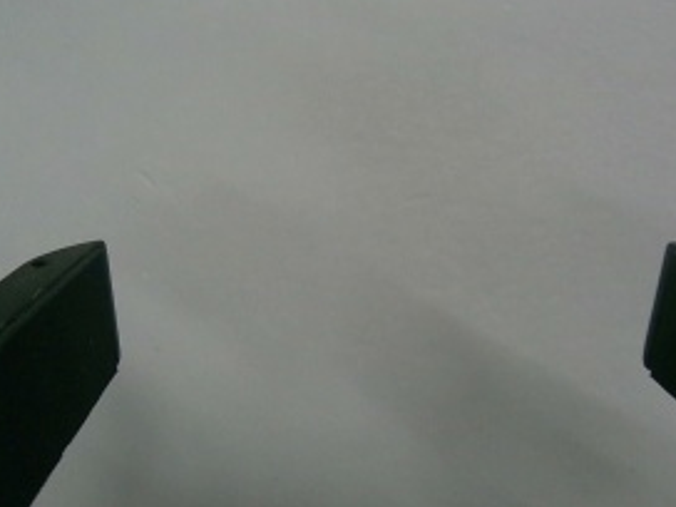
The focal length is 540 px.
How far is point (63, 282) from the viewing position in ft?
0.23

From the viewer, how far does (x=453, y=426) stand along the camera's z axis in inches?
5.38

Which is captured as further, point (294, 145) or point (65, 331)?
point (294, 145)

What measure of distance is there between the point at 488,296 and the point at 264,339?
0.06 meters

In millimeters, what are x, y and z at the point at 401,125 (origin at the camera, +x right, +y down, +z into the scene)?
(19, -39, 164)

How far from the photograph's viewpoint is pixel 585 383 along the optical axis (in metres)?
0.14

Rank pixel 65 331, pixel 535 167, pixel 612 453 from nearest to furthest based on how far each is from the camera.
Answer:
1. pixel 65 331
2. pixel 612 453
3. pixel 535 167

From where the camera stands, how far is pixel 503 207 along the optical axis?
0.502 ft

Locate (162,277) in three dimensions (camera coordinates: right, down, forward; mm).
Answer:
(-50, 7, 154)

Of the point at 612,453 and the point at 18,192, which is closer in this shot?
the point at 612,453

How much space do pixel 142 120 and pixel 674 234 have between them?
0.16m

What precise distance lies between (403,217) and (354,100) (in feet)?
0.14

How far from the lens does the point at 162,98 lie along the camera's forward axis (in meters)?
0.17

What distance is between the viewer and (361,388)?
141mm

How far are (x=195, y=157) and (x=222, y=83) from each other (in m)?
0.03

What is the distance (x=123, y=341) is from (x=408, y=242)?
8.4cm

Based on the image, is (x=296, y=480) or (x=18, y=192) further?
(x=18, y=192)

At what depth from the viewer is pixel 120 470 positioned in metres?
0.14

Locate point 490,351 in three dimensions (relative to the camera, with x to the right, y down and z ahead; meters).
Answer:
(0.039, 0.025, 0.141)

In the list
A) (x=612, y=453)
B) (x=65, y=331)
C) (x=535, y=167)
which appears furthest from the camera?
(x=535, y=167)

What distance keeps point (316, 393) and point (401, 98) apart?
0.09 m

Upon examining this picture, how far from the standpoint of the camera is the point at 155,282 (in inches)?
6.07

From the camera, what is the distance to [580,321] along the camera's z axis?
0.14 meters
